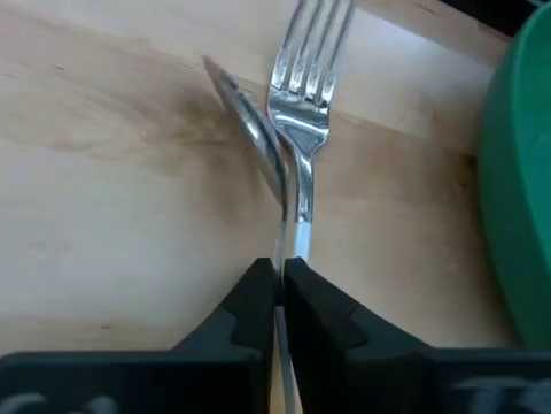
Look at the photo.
In terms of distance to the camera, between the fork at (x=310, y=58) and the spoon at (x=241, y=105) the larger belongs to the fork.
In terms of distance to the camera, between the point at (x=231, y=125) and the point at (x=55, y=216) the larger belongs to the point at (x=231, y=125).
In terms of distance to the camera, between the point at (x=394, y=120) and the point at (x=355, y=253) the larger belongs to the point at (x=394, y=120).
In terms of distance to the camera, between the point at (x=450, y=108) and the point at (x=370, y=359) the larger belongs to the point at (x=450, y=108).
Seen from the camera, the point at (x=93, y=267) lies at a depth of 10.6 cm.
The vector from the fork at (x=310, y=58) to the spoon at (x=241, y=105) has a length of 5.3 cm.
The straight-line distance between the point at (x=394, y=120) and the point at (x=93, y=267) is 14.5 cm.
